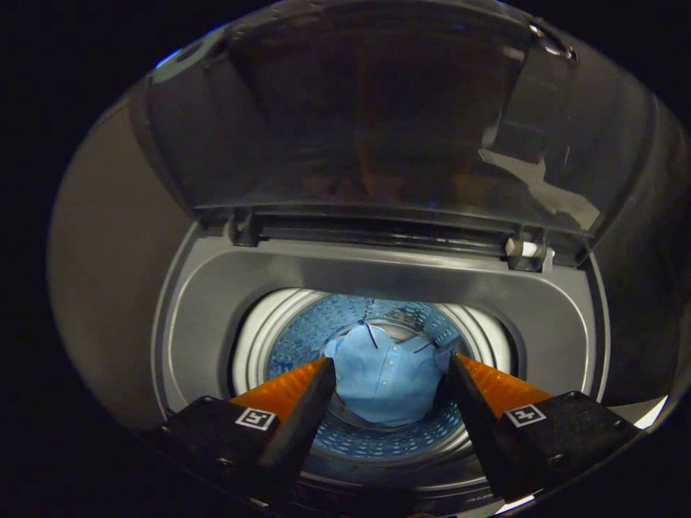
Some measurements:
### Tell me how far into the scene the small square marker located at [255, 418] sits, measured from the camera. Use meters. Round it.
0.07 meters

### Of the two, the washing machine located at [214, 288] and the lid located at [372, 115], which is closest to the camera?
the lid

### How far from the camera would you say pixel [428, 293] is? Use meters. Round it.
0.18 meters

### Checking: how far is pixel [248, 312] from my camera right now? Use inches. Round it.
9 inches

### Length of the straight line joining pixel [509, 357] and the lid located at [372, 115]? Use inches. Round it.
10 inches

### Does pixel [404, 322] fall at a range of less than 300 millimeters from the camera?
yes

